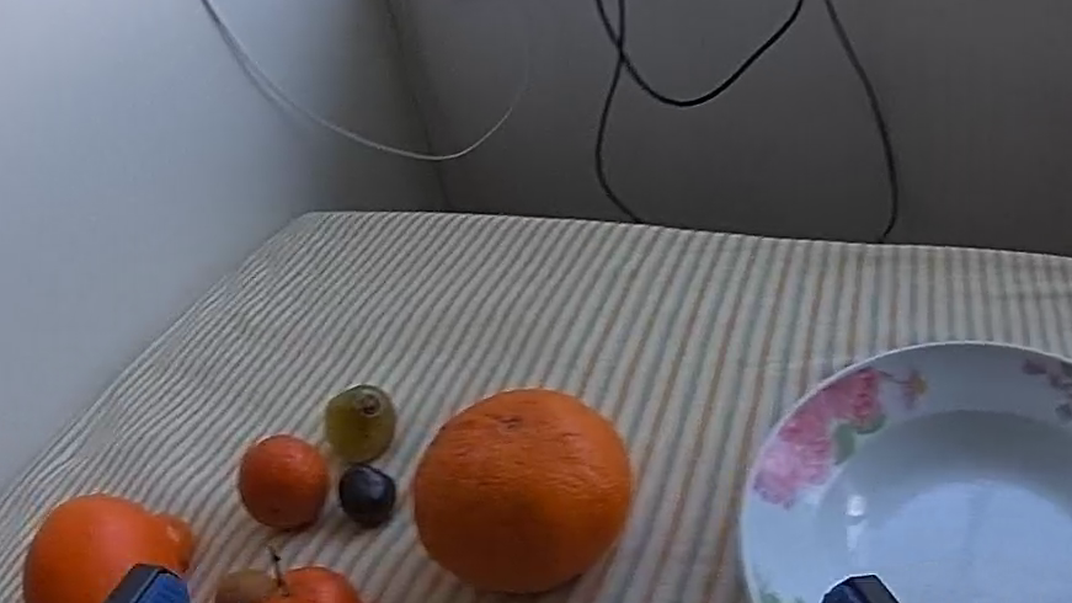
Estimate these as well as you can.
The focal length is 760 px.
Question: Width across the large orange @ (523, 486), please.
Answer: In reality, the large orange @ (523, 486) is 2.6 inches wide.

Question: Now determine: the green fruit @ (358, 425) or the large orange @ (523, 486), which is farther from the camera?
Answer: Looking at the green fruit @ (358, 425) and the large orange @ (523, 486), the one further back is the green fruit.

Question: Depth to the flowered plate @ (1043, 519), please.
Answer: The flowered plate @ (1043, 519) is at a depth of 8.3 inches.

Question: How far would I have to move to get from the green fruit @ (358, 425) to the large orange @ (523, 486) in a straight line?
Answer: The segment joining the green fruit @ (358, 425) and the large orange @ (523, 486) has a length of 4.5 inches.

